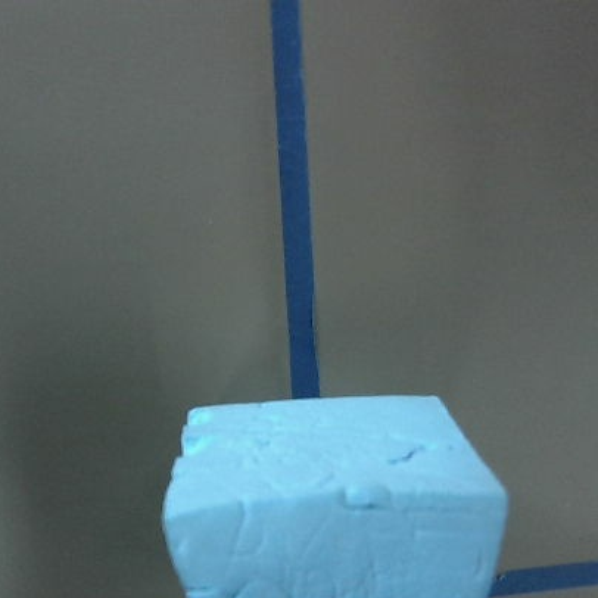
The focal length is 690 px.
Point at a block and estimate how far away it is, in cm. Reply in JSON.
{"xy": [336, 523], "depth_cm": 13.0}
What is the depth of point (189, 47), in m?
0.21
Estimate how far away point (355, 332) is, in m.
0.24
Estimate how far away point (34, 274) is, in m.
0.23
